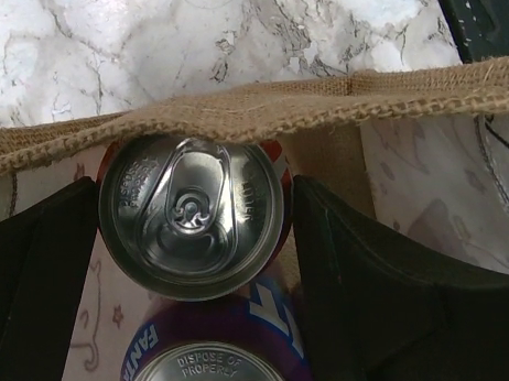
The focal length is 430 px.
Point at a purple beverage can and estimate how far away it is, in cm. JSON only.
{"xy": [237, 341], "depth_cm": 13.1}
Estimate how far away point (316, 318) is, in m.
0.114
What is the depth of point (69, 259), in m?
0.118
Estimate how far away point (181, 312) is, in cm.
14.0
